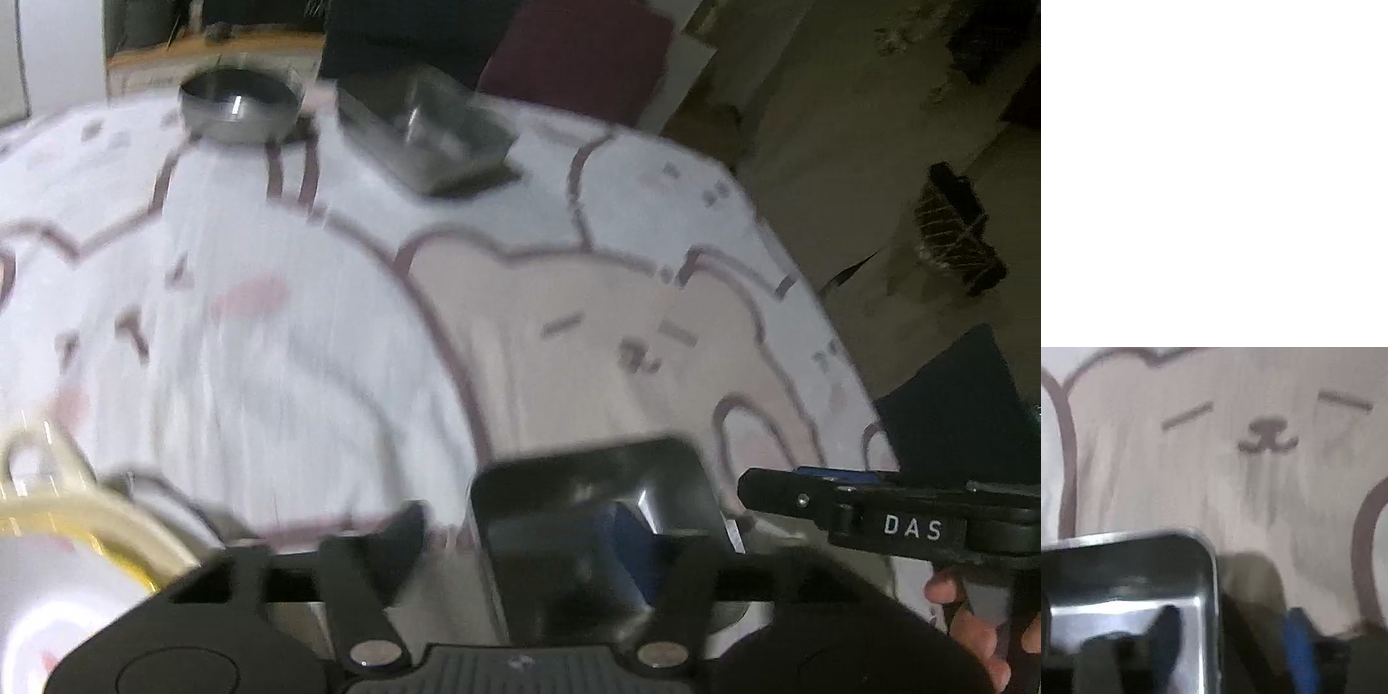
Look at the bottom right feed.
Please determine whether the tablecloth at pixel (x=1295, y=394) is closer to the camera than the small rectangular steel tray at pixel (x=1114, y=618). No.
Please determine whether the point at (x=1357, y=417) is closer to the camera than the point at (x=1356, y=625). No.
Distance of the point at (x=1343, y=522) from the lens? The distance between the camera and the point at (x=1343, y=522) comes out to 231 millimetres.
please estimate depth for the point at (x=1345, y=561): Measured from the camera, the point at (x=1345, y=561) is 222 millimetres away.
